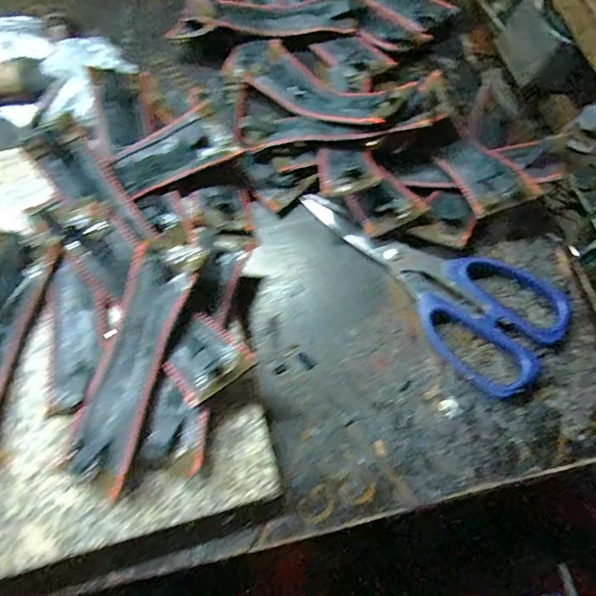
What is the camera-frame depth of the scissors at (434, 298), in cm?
31.4
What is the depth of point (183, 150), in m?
0.315
